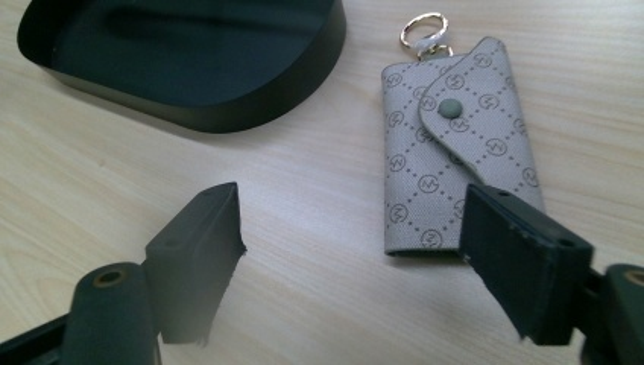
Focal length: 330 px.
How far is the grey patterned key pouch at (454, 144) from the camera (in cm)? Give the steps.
Actual span ≈ 6.1 cm
Edge pixels: (386, 146), (528, 143)
Span in pixels = sqrt((528 - 386)^2 + (146 - 143)^2) = 142 px
Distance = focal length * actual span / span in pixels = 330 * 6.1 / 142 = 14.2 cm
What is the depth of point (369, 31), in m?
0.218
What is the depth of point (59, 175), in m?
0.236
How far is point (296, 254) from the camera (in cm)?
16.9
